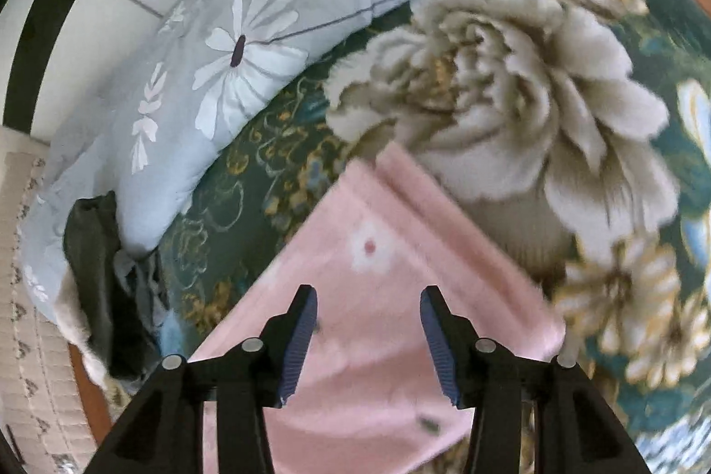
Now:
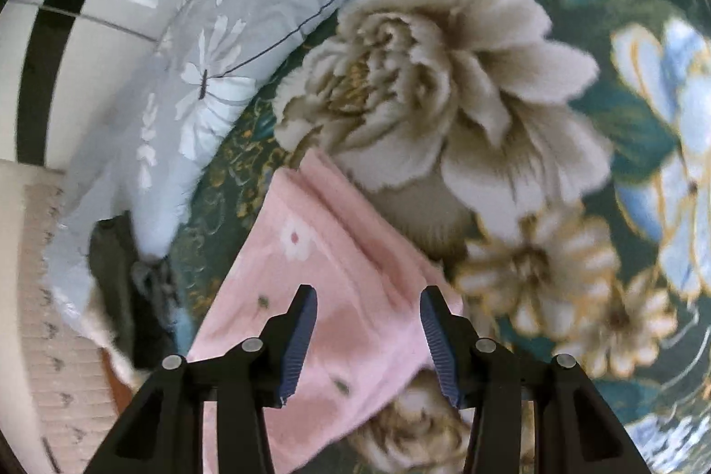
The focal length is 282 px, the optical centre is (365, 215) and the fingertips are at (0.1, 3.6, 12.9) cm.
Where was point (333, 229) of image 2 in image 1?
[430, 241]
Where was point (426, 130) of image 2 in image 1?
[528, 144]
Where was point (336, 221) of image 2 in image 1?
[430, 232]
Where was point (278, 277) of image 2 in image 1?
[337, 291]
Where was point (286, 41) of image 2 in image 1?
[355, 18]
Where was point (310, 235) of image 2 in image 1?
[396, 245]
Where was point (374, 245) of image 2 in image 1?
[479, 263]
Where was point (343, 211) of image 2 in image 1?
[439, 221]
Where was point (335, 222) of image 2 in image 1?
[430, 233]
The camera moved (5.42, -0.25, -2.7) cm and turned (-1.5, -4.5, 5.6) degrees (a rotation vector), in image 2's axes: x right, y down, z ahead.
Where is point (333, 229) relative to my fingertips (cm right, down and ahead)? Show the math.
In image 1: (430, 241)
Lens distortion: small
Corrected for the turn = (430, 241) rotated by (1.5, 4.5, -5.6) degrees = (456, 226)
Disparity in x = 456 - 333 = 123 px
Pixels from centre = 456 - 365 = 91 px
Depth = (focal length · move right - pixels from centre · move ahead) / disparity = (282 · 5.42 - 91 · (-2.7)) / 123 = (1528.44 - (-245.7)) / 123 = 1774.14 / 123 = 14.4 cm
Right of the camera = (x - centre x) · depth / focal length = (333 - 365) · 14.4 / 282 = -1.6 cm
Down from the camera = (y - centre y) · depth / focal length = (229 - 215) · 14.4 / 282 = 0.7 cm
Offset = (right, down, depth) - fingertips = (-1.6, 0.7, 14.4) - (0.1, 3.6, 12.9) = (-1.7, -2.9, 1.5) cm
Between the fingers? no
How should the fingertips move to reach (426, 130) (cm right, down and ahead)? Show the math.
In image 1: (528, 144)
Lens distortion: too large to triangulate
Estimated depth ≈ 13.9 cm
Right of the camera ≈ 3.2 cm
Down from the camera ≈ -4.4 cm
Offset = (right, down, depth) - fingertips = (3.2, -4.4, 13.9) - (0.1, 3.6, 12.9) = (3.1, -8.0, 1.0) cm
Between the fingers? no
